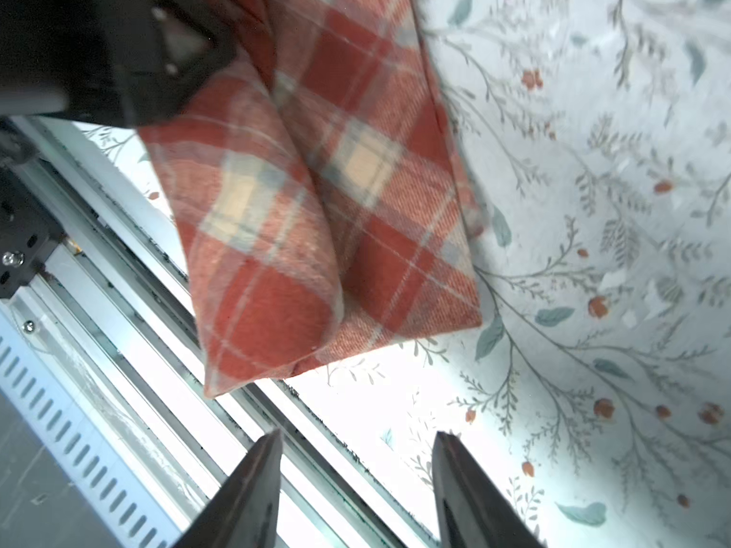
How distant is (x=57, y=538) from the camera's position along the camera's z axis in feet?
0.77

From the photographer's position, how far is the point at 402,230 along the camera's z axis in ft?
0.69

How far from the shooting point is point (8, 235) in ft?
0.81

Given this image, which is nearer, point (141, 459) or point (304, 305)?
point (304, 305)

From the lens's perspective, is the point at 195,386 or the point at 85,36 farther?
the point at 195,386

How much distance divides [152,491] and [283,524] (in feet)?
0.32

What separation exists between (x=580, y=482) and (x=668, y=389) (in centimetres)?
7.5

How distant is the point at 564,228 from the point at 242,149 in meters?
0.20

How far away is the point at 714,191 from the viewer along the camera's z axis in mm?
201

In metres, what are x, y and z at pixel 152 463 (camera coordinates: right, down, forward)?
(-0.153, 0.127, 0.231)

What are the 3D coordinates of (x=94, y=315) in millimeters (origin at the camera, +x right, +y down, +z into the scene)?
(-209, 30, 246)

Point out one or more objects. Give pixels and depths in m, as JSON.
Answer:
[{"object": "skirt", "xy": [314, 211], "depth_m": 0.166}]

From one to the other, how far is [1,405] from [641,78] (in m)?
0.51

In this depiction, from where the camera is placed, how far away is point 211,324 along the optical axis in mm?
152

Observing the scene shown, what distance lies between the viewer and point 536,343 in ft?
0.68

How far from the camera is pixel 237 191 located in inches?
6.36

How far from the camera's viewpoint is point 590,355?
203 millimetres

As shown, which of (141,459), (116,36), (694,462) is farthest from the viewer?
(141,459)
